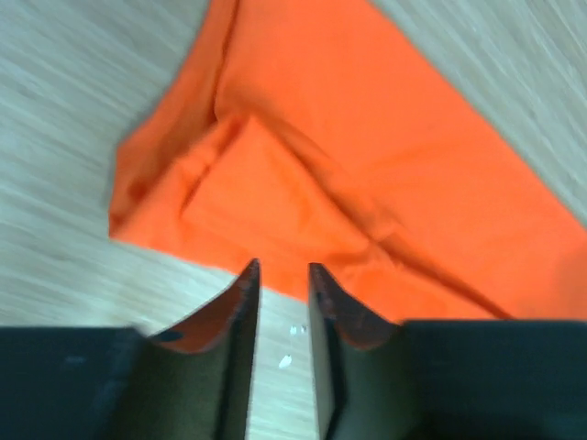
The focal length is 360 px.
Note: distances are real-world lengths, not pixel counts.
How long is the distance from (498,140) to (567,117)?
0.075m

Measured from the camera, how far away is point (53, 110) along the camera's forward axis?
223mm

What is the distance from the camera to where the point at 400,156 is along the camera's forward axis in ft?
0.957

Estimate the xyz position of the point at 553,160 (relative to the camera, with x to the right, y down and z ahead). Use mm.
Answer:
(249, -59, 342)

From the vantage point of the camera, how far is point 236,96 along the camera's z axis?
0.242 m

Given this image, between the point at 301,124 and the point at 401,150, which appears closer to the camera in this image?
the point at 301,124

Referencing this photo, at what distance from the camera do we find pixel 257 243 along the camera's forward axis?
0.903 ft

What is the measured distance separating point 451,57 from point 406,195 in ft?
0.367

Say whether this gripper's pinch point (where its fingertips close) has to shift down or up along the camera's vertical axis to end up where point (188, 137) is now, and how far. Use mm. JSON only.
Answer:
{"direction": "up", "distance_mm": 76}

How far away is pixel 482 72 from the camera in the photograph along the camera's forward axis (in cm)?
28.5

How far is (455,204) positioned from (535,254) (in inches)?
5.45

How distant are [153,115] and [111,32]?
0.052 meters

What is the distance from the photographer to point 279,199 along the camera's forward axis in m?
0.267

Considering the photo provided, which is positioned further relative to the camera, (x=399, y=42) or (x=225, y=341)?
(x=399, y=42)

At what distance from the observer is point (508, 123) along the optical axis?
31.1 cm

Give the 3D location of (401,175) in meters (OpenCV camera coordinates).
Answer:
(0.089, -0.039, 0.299)

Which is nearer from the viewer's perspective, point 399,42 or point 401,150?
point 399,42

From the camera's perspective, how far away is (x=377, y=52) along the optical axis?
0.253 meters

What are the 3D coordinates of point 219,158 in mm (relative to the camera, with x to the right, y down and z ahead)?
(-49, -42, 237)

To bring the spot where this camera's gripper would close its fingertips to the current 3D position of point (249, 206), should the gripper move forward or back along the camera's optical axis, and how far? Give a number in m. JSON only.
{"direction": "forward", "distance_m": 0.110}

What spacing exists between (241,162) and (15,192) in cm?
15.3

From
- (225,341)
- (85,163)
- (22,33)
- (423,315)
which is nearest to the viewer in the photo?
(225,341)

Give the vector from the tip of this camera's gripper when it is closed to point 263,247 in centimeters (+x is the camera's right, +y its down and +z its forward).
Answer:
(-2.0, 0.2, 13.0)

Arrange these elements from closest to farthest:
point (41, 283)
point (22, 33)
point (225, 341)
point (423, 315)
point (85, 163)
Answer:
point (225, 341) → point (22, 33) → point (85, 163) → point (41, 283) → point (423, 315)

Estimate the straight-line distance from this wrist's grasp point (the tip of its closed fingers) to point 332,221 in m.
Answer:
0.131

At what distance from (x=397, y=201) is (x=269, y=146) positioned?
0.413 feet

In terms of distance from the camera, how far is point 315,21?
0.235 meters
